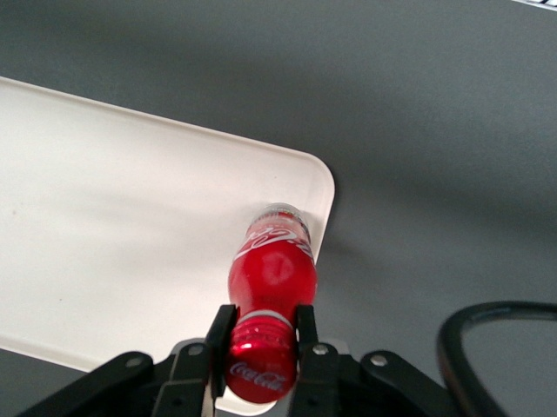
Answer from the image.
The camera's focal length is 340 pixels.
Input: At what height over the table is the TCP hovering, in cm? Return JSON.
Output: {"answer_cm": 17.6}
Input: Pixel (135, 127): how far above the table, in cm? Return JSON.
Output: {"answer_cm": 0.0}
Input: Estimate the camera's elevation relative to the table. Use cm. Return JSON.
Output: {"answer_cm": 32.6}
